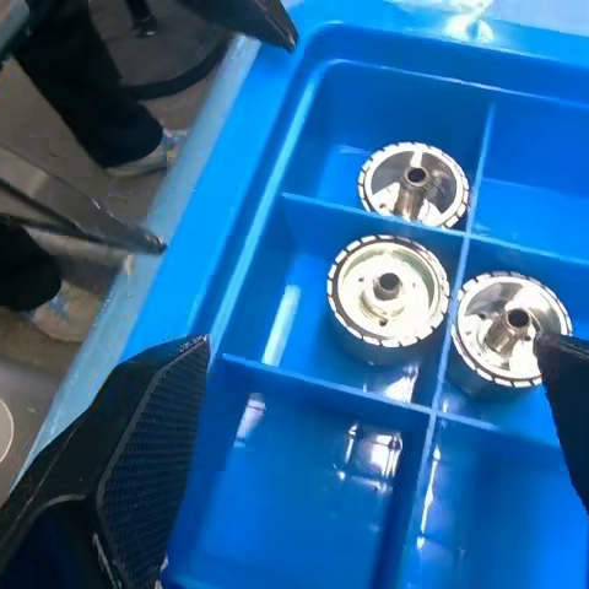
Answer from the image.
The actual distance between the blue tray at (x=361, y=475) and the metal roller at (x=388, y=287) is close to 0.060 meters.
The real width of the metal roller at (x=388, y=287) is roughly 0.039 meters.
